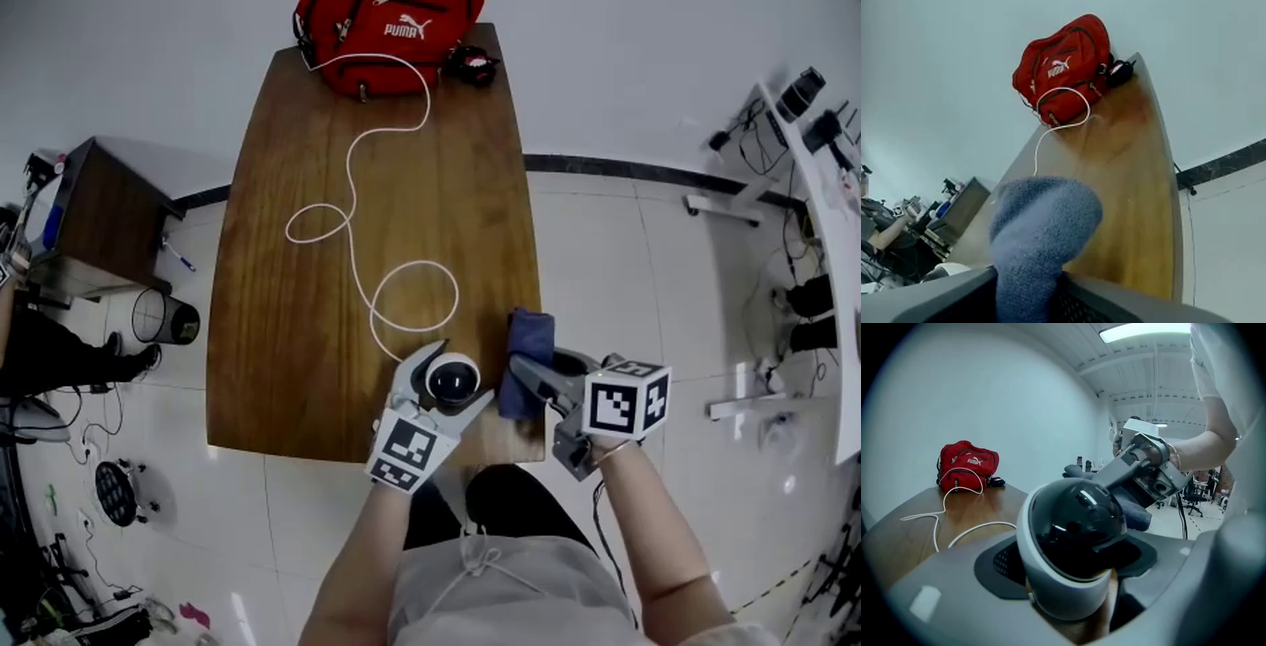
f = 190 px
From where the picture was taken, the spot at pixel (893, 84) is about 1.133 m away.
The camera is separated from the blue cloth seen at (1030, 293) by 0.075 m.
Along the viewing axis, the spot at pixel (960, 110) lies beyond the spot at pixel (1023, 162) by 0.457 m.
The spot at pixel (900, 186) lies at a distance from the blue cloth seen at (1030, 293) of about 3.446 m.
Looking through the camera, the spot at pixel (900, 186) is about 2.355 m away.
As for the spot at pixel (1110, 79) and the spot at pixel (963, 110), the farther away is the spot at pixel (963, 110).
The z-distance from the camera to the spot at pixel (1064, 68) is 0.584 m.
